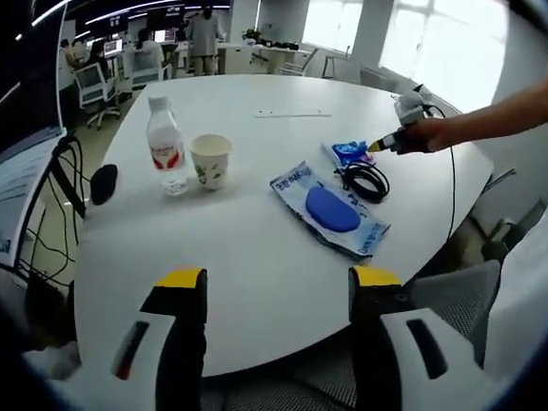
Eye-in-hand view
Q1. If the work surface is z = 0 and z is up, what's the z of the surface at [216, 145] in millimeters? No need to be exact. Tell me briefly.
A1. It's 71 millimeters up.

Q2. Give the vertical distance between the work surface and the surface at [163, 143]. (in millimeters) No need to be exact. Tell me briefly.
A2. It's 112 millimeters up.

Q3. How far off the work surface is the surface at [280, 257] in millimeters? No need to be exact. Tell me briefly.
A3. It's 0 millimeters up.

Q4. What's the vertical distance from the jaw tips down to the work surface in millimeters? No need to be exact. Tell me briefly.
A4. I'd estimate 142 millimeters.

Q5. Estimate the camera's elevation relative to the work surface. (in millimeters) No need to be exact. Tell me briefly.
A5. The camera is at 263 millimeters.

